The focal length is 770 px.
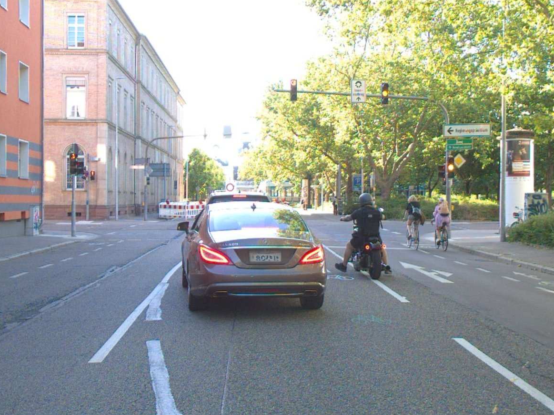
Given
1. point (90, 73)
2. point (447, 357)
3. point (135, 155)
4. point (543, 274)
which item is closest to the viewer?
point (447, 357)

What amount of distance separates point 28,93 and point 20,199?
4.01m

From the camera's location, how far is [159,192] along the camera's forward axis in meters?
73.4

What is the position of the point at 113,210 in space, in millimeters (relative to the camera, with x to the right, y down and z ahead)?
(-10704, 188, 50057)

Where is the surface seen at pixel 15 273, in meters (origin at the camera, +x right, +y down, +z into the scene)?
(-5.42, 1.30, 15.87)

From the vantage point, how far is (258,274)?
9529 mm

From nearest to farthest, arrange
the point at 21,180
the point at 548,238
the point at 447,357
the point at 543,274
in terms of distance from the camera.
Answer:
the point at 447,357, the point at 543,274, the point at 548,238, the point at 21,180

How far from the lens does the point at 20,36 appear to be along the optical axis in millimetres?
27981

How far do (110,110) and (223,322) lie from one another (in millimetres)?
42835

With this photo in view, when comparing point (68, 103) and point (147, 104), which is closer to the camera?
point (68, 103)

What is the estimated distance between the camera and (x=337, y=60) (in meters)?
54.3

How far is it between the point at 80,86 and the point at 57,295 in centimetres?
3760

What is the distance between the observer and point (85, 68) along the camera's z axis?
47.8m

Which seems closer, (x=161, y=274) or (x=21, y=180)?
(x=161, y=274)

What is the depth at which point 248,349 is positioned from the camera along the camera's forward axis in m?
7.82

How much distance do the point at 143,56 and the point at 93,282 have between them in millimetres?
50622

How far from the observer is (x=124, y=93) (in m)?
54.7

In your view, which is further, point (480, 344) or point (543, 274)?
point (543, 274)

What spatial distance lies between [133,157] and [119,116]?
21.1 feet

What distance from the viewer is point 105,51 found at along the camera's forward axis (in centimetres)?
4769

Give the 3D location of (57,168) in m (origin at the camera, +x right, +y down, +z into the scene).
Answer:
(-13.72, -2.33, 47.84)

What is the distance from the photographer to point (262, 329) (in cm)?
901

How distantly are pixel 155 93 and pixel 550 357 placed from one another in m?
65.5
